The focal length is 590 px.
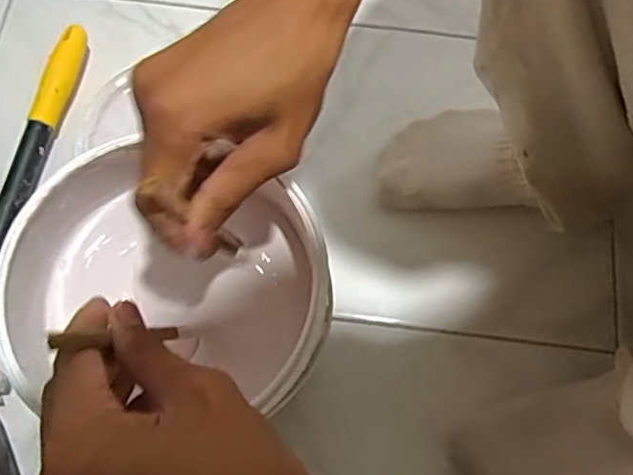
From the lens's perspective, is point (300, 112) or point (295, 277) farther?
point (295, 277)

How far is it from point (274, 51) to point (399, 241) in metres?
0.307

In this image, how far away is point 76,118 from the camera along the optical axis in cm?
54.7

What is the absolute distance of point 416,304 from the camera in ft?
1.691

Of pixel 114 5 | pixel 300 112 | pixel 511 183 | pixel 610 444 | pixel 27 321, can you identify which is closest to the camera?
pixel 300 112

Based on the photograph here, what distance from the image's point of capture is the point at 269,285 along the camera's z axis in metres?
0.376

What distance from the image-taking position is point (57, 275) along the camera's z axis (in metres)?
0.378

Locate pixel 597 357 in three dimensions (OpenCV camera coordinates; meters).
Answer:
(0.235, 0.100, 0.494)

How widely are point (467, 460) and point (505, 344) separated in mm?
101

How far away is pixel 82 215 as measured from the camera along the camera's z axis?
386 mm

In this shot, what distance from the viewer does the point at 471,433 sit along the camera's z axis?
471 mm

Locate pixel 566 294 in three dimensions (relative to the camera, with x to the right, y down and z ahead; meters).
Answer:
(0.220, 0.050, 0.520)

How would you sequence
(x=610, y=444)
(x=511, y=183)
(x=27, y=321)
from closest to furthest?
(x=27, y=321), (x=610, y=444), (x=511, y=183)

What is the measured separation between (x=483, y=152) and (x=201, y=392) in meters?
0.371

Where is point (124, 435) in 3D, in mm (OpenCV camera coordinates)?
(-64, 66, 196)

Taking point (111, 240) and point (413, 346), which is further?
point (413, 346)

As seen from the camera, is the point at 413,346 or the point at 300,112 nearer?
the point at 300,112

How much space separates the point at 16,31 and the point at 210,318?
16.43 inches

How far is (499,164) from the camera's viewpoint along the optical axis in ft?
1.652

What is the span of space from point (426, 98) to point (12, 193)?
0.393 meters

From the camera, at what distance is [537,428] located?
46.3cm

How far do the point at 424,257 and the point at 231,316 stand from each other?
22.7 cm

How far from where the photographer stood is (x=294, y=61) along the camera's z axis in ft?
0.852
